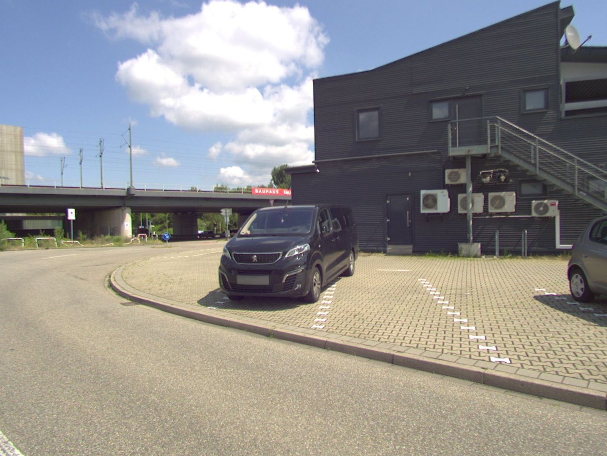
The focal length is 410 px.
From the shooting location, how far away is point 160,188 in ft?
186

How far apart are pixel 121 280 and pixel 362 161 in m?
10.2

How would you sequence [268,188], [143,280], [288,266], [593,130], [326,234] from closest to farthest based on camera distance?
[288,266]
[326,234]
[143,280]
[593,130]
[268,188]

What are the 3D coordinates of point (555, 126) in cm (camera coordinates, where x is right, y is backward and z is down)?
(882, -1462, -346)

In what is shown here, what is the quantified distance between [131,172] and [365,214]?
44.9 metres

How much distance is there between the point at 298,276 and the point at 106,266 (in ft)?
43.6

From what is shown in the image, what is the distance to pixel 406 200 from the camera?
1665 cm

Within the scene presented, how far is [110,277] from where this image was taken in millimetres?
13476

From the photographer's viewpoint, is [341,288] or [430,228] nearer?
[341,288]

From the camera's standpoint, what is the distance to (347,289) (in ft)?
28.7

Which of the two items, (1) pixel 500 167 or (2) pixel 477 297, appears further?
(1) pixel 500 167

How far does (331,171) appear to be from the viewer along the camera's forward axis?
1760 cm

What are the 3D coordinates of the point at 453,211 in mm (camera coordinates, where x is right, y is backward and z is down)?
(5719, -15894, -603)

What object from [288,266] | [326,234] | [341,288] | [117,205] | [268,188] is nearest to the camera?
[288,266]

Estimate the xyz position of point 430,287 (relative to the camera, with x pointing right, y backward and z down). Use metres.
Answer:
(2.73, -8.94, 1.24)

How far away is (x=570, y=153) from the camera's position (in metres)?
14.6

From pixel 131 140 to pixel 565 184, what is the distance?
5153cm

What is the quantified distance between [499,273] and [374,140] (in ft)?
26.3

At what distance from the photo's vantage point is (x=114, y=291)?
34.9ft

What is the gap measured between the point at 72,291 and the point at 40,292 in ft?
2.66

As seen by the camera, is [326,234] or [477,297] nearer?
[477,297]

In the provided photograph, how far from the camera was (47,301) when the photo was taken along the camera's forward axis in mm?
9138

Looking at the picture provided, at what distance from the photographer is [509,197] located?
14822 mm
